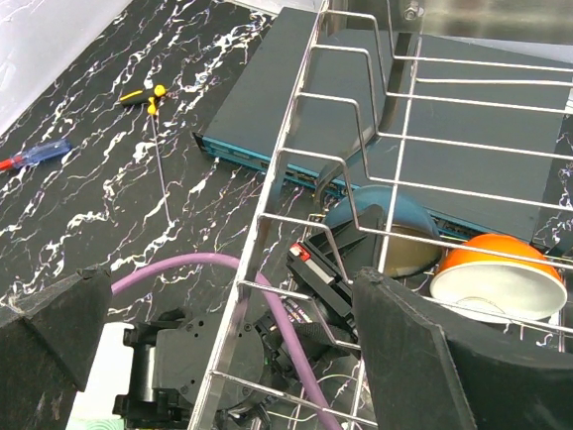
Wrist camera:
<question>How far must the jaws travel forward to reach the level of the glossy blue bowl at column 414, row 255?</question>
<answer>Approx. 7.2 inches.</answer>
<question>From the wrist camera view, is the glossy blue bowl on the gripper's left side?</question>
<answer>No.</answer>
